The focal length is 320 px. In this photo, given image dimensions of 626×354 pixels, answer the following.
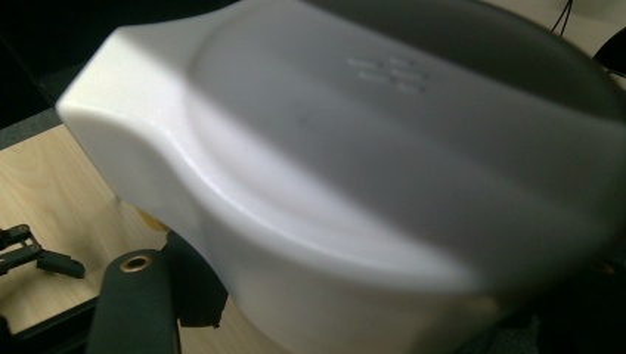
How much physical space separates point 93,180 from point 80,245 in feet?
0.280

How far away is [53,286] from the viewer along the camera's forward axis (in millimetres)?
281

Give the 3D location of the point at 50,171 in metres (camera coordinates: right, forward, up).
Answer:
(-0.303, 0.369, 0.006)

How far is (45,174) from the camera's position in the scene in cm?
36.5

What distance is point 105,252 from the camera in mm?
305

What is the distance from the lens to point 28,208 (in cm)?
33.5

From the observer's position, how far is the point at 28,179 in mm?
360

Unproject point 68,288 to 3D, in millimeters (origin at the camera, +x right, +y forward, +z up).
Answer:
(-216, 282, -99)

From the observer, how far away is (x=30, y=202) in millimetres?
340

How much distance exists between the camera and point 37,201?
1.119 ft

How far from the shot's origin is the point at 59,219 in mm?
327

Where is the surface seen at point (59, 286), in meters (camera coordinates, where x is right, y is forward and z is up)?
(-0.224, 0.282, -0.098)

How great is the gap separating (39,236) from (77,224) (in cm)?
3.3

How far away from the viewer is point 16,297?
0.274m
